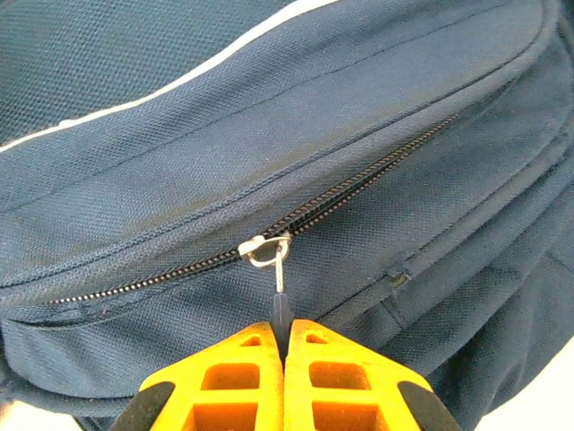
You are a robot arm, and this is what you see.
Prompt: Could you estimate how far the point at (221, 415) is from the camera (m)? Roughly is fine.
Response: 0.06

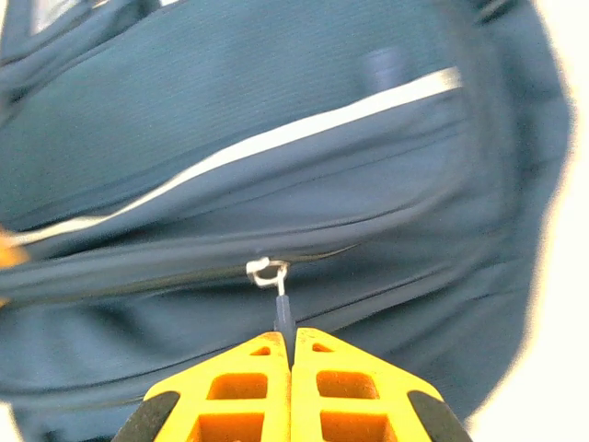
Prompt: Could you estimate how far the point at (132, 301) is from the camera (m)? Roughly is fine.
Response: 0.13

